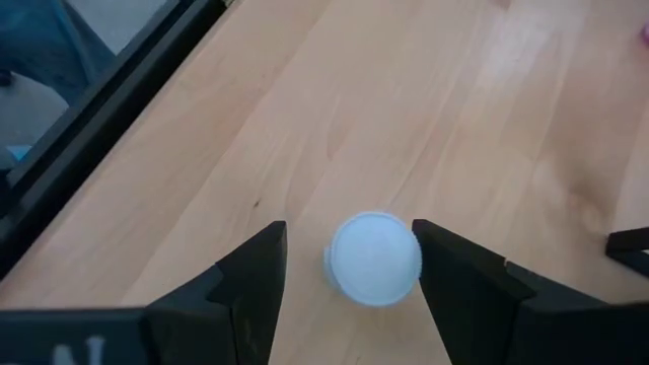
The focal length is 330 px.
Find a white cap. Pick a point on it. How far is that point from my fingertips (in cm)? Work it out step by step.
Where the fingertips would meet: pixel (355, 237), depth ≈ 10.9 cm
White cap: pixel (372, 257), depth ≈ 9.1 cm
Forward = object depth - fingertip depth = 9.1 - 10.9 = -1.8 cm
Right of the fingertips ≈ 0.3 cm
Down from the fingertips ≈ 0.3 cm
Total distance = √(forward² + right² + down²) = √((-1.8)² + 0.3² + 0.3²) = 1.8 cm
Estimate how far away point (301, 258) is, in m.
0.150
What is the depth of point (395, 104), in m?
0.176
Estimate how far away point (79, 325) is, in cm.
3.4
